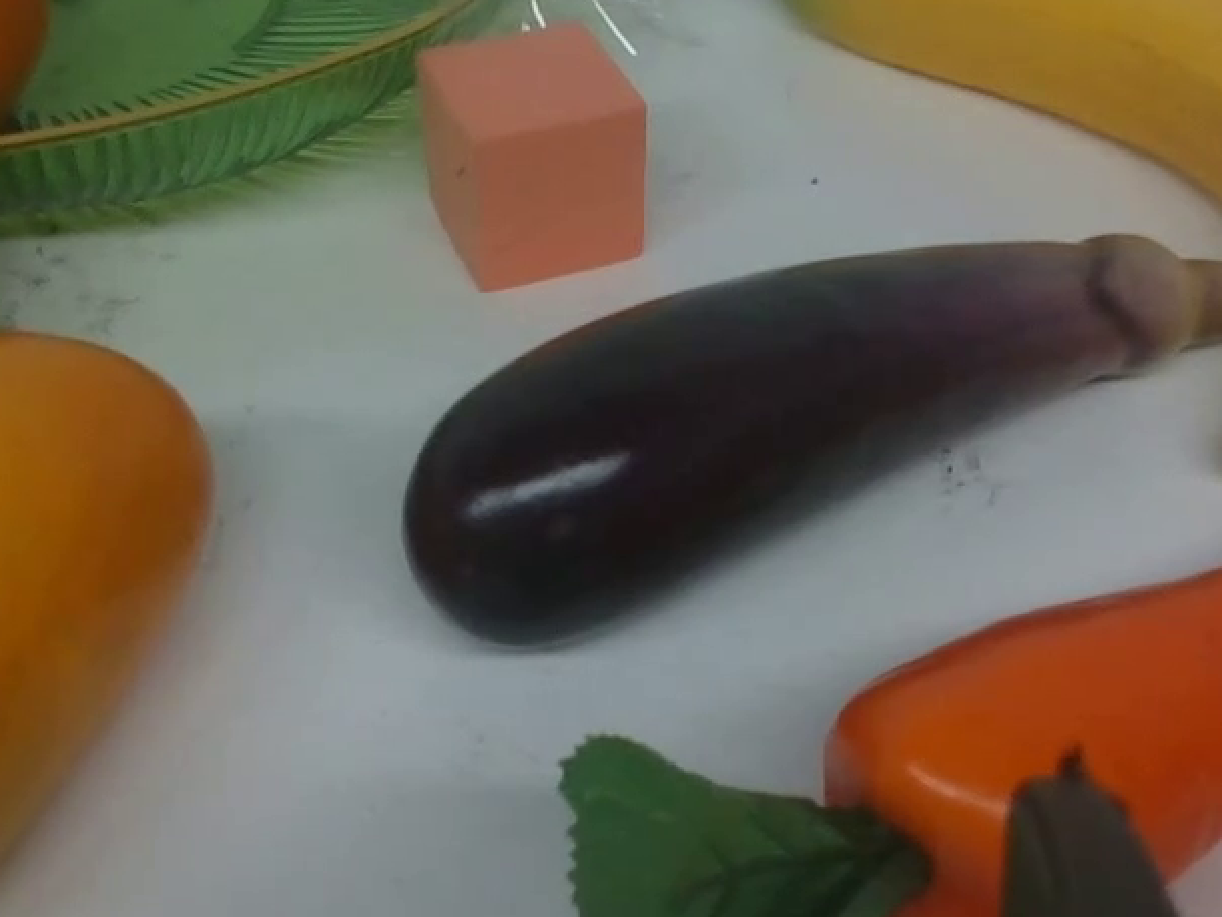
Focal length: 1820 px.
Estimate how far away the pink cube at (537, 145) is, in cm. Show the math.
Physical size: about 4.7 cm
Edge pixels: (516, 34), (562, 274)
Size in pixels = sqrt((562 - 516)^2 + (274 - 34)^2) = 244 px
Distance from the camera = focal length * physical size / size in pixels = 1820 * 4.7 / 244 = 35.1 cm
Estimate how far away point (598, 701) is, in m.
0.28
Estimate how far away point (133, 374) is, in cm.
28.3
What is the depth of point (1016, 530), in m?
0.30
